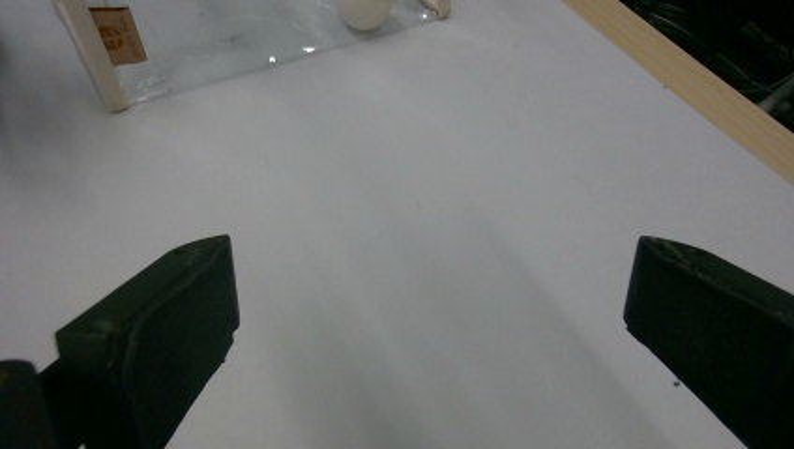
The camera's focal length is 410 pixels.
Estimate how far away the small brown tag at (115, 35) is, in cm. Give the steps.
Physical span ≈ 1.8 cm
Endpoints: (103, 40), (136, 27)
Apparent span = sqrt((136 - 103)^2 + (40 - 27)^2) = 35 px
Depth = focal length * physical span / apparent span = 410 * 1.8 / 35 = 21.1 cm
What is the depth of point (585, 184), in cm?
25.4
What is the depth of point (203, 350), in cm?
7.2
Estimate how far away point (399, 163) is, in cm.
24.6
